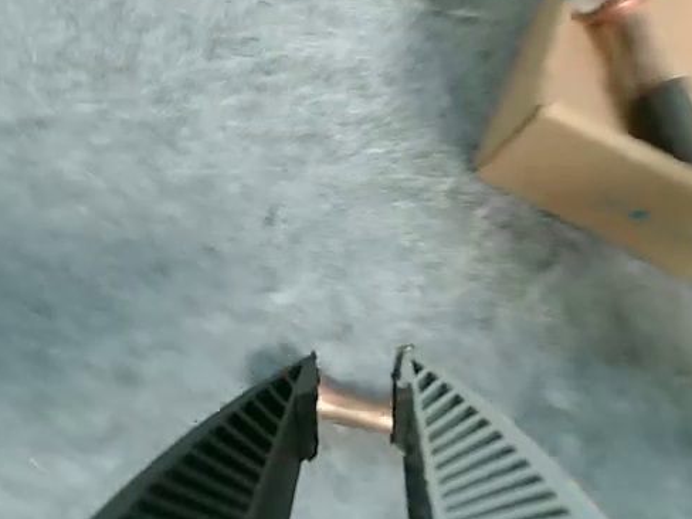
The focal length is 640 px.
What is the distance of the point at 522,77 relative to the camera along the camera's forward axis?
0.641 ft

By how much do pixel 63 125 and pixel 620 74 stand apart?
0.18 metres

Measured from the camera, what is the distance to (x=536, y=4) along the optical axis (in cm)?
22.9

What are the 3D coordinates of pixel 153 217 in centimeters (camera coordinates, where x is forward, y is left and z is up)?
(19.2, 5.7, 1.2)

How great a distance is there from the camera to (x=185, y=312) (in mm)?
187

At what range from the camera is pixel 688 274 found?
20.7cm

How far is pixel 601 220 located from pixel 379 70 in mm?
87

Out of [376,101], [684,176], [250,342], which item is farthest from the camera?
[376,101]

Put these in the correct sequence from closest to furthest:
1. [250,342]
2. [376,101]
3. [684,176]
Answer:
[684,176], [250,342], [376,101]

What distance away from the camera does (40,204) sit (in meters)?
0.19

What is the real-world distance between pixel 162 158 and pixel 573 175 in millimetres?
121

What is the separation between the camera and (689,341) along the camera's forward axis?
0.687ft

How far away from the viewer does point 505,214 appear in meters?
0.21

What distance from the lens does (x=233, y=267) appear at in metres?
0.19

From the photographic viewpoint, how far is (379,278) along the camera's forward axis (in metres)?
0.20

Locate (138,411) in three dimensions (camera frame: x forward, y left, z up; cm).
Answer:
(17.9, 5.8, -4.3)

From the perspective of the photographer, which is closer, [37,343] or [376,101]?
[37,343]

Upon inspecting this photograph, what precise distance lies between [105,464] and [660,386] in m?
0.17

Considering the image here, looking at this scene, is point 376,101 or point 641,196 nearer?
point 641,196

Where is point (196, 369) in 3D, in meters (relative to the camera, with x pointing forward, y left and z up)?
(0.184, 0.043, -0.032)

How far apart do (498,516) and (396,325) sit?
0.360 feet

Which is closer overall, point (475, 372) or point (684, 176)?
point (684, 176)

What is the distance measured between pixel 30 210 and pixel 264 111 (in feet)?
0.25
